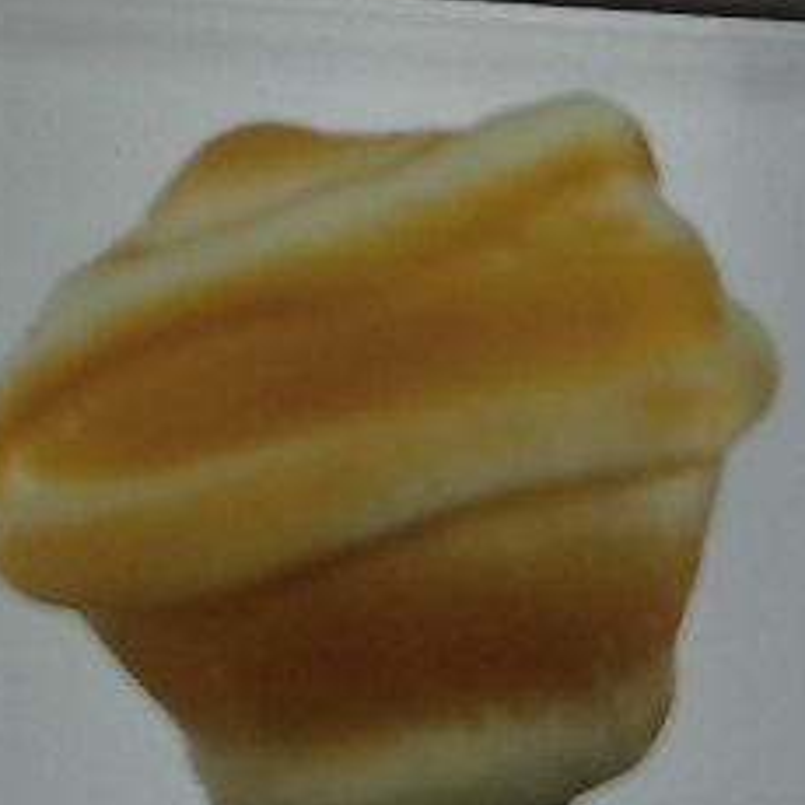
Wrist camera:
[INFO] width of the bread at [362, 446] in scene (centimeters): 5
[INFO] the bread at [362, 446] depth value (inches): 4
